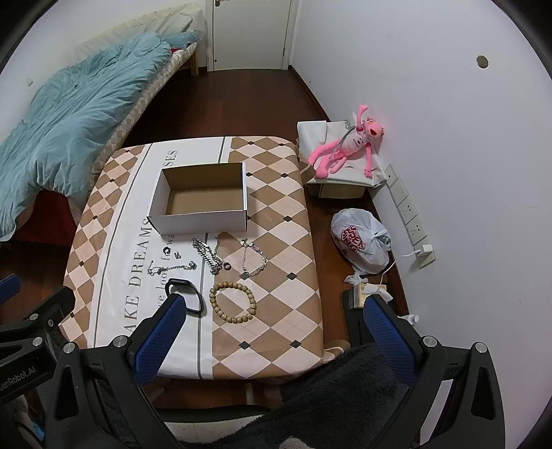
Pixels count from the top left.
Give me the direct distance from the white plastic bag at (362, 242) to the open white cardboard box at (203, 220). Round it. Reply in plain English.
Approximately 59 centimeters.
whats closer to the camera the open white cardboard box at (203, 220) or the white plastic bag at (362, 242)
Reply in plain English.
That's the open white cardboard box.
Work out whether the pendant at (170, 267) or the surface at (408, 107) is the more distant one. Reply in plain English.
The surface at (408, 107) is the more distant one.
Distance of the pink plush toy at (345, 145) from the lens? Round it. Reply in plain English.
The pink plush toy at (345, 145) sits about 89 centimeters away.
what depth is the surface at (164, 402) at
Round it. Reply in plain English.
Close to 53 centimeters.
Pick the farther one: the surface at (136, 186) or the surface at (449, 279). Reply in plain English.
Farther: the surface at (449, 279)
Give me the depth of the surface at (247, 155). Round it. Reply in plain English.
About 52 centimeters.
